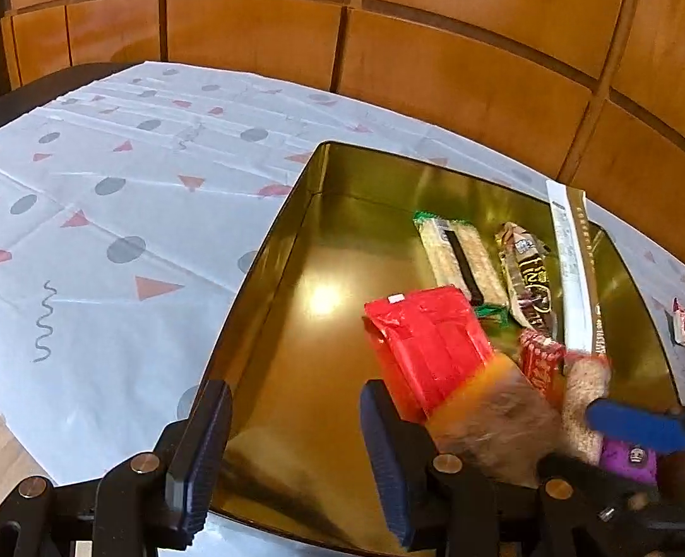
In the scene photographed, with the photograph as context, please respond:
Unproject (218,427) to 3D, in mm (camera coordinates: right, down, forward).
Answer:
(-32, 39, 93)

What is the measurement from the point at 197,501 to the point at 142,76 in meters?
0.703

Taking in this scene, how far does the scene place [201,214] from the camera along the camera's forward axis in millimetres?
296

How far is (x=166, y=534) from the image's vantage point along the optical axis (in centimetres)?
5.8

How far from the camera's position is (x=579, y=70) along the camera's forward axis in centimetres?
40.5

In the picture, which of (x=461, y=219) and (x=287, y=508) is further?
(x=461, y=219)

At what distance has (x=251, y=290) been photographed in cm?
19.2

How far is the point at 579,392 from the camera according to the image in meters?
0.195

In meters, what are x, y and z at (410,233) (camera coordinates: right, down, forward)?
(0.056, -0.037, 0.316)

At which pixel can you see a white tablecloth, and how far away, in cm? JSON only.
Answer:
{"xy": [96, 223], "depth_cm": 26.8}

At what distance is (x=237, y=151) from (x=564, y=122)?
44.6cm

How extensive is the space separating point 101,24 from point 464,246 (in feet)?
2.978

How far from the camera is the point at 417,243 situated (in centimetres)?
30.9

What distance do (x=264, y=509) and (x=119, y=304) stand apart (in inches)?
6.10

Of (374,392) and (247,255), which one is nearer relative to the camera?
(374,392)

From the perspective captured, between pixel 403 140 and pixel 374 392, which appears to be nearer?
pixel 374 392

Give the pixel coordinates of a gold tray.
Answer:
[279,248]

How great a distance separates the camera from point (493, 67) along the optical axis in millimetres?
457

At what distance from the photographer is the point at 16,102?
459 millimetres
